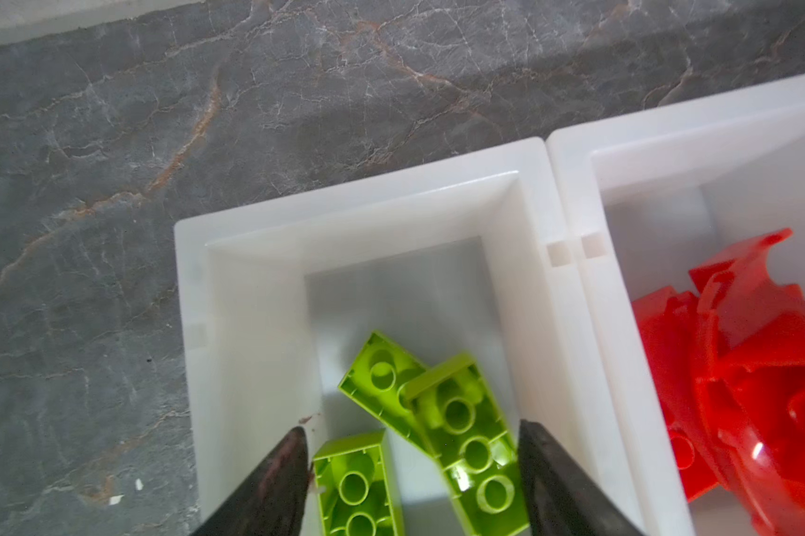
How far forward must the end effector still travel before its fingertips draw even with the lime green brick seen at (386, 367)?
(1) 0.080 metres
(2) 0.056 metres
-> 2
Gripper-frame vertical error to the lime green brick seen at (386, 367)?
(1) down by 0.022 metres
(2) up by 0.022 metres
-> 1
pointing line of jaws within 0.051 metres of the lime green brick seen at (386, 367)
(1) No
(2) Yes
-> 2
